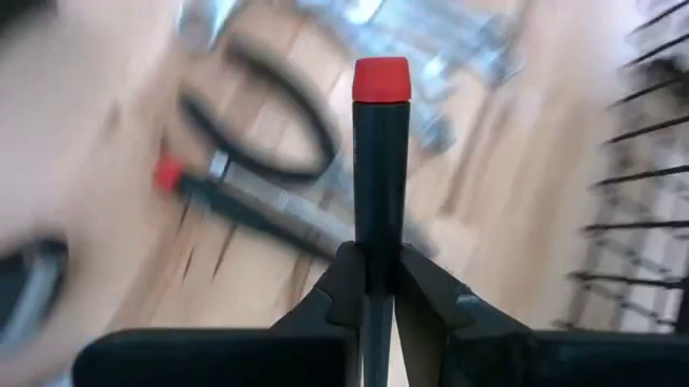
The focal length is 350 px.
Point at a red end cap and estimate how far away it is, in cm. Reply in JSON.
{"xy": [170, 168], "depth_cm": 15.9}
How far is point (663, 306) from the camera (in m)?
0.268
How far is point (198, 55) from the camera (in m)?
0.171
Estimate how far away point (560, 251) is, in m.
0.240
